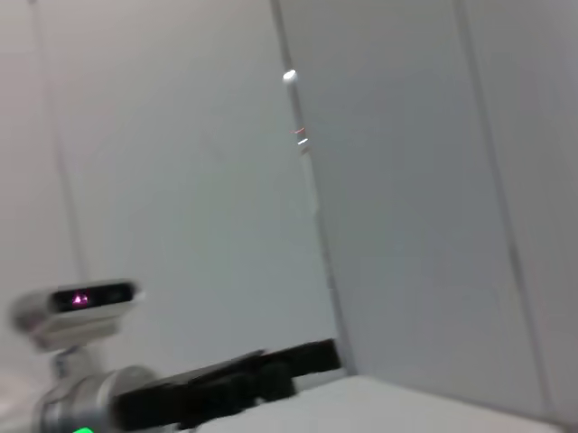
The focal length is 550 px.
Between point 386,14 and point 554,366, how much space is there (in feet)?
1.60

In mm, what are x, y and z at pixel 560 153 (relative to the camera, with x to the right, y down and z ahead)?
(271, -66, 565)

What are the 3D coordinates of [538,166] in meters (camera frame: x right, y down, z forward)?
(0.260, -0.055, 0.590)

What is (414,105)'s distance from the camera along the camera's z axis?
0.74 metres

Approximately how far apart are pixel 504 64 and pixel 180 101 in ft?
1.81

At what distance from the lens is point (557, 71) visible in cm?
54.8

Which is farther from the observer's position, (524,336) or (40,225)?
(40,225)

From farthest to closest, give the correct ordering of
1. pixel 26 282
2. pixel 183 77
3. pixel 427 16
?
pixel 183 77
pixel 26 282
pixel 427 16

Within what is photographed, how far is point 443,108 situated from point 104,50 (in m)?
0.56

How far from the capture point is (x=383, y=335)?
90.9cm

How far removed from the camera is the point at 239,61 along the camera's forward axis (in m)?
1.00

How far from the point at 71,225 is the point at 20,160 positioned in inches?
4.85

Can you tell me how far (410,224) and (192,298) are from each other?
381 mm

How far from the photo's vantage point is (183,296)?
91.2 centimetres

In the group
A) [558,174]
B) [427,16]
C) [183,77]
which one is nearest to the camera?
[558,174]

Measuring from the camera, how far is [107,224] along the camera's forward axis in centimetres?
87.7

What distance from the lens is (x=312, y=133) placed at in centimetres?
98.4

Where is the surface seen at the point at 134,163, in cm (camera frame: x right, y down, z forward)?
(-26.5, -8.9, 90.4)

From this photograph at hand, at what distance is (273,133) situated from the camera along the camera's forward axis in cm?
100.9

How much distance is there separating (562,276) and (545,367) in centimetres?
11.8

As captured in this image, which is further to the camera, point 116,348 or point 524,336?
point 116,348

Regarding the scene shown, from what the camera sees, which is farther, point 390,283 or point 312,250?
point 312,250

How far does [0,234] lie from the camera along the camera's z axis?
2.676 feet
